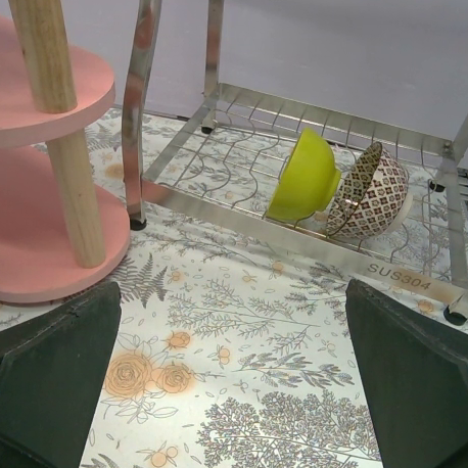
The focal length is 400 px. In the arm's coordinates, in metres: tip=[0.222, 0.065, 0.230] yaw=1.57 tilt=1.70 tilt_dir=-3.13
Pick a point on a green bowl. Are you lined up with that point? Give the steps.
Green bowl: pixel (302, 178)
Spot straight below the gripper: below the picture
Error right in the picture ≈ 0.079 m
Error up in the picture ≈ 0.252 m
Picture right, in the arm's axes = (cos(yaw), sin(yaw)) = (cos(1.57), sin(1.57)) = (0.001, 1.000)
Picture up, in the arm's axes = (-sin(yaw), cos(yaw)) = (-1.000, 0.001)
Move = error right × picture right + error up × picture up = 0.079 × (0.001, 1.000) + 0.252 × (-1.000, 0.001) = (-0.252, 0.079) m
New position = tip + move = (0.222, 0.065) + (-0.252, 0.079) = (-0.030, 0.144) m
Length of the move = √((-0.252)² + 0.079²) = 0.264 m
Lined up (within 0.02 m)? 0.264 ≥ 0.02, so no
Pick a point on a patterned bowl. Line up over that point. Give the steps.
Patterned bowl: pixel (369, 193)
Spot straight below the gripper: below the picture
Error right in the picture ≈ 0.142 m
Error up in the picture ≈ 0.228 m
Picture right, in the arm's axes = (cos(yaw), sin(yaw)) = (cos(1.57), sin(1.57)) = (0.001, 1.000)
Picture up, in the arm's axes = (-sin(yaw), cos(yaw)) = (-1.000, 0.001)
Move = error right × picture right + error up × picture up = 0.142 × (0.001, 1.000) + 0.228 × (-1.000, 0.001) = (-0.228, 0.142) m
New position = tip + move = (0.222, 0.065) + (-0.228, 0.142) = (-0.006, 0.207) m
Length of the move = √((-0.228)² + 0.142²) = 0.269 m
Lined up before moving (within 0.02 m)? 0.269 ≥ 0.02, so no
